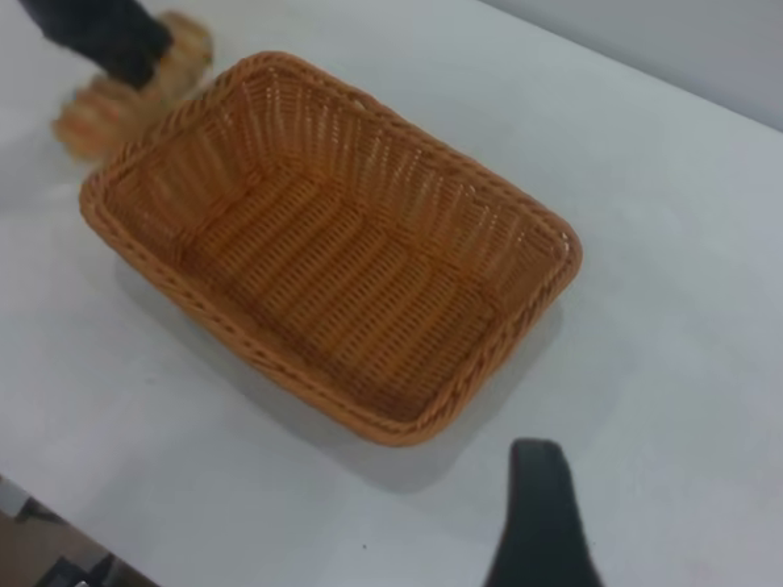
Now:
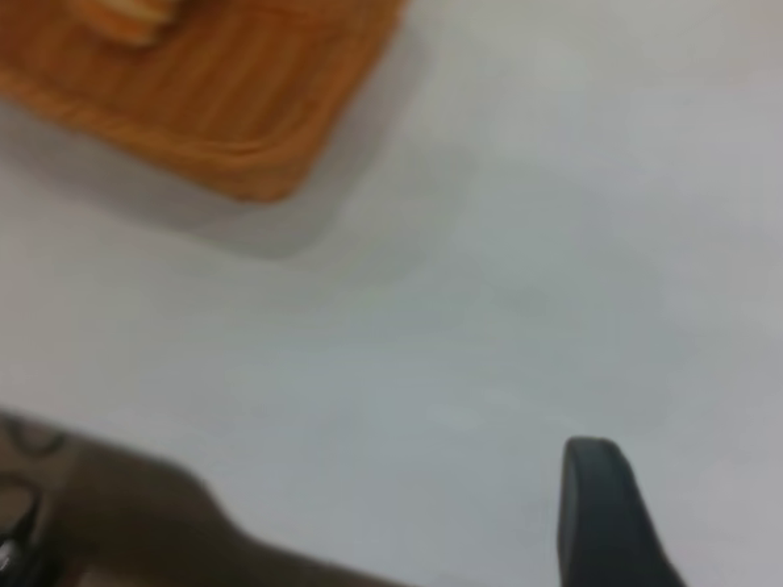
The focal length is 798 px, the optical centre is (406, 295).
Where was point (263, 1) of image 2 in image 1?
[436, 249]
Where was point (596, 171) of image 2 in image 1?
[702, 478]
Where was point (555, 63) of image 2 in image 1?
[684, 359]
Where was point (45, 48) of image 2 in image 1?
[248, 253]
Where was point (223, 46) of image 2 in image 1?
[393, 283]
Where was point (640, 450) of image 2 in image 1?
out of view
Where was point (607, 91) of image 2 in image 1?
[727, 398]
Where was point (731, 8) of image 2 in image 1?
out of view
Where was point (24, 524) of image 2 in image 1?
[99, 571]
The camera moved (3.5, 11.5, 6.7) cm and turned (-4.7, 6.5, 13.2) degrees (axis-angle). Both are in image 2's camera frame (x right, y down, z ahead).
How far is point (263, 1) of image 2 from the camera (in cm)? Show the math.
Match in image 1: (436, 249)
Lens distortion: small
Corrected for the turn = (436, 249) rotated by (4.7, -6.5, -13.2) degrees = (327, 188)
Shift in y = 188 - 1 = 187 px
Pixels from centre = 188 - 295 = -107 px
Depth = (focal length * move down - pixels from centre * move ahead) / shift = (798 * 11.5 - (-107) * 6.7) / 187 = (9177 - (-716.9)) / 187 = 9893.9 / 187 = 52.9 cm
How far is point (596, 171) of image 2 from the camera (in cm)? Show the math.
Match in image 1: (702, 478)
Lens distortion: small
Corrected for the turn = (702, 478) rotated by (4.7, -6.5, -13.2) degrees = (625, 347)
Shift in y = 347 - 171 = 176 px
Pixels from centre = 347 - 295 = 52 px
Depth = (focal length * move down - pixels from centre * move ahead) / shift = (798 * 11.5 - 52 * 6.7) / 176 = (9177 - 348.4) / 176 = 8828.6 / 176 = 50.2 cm
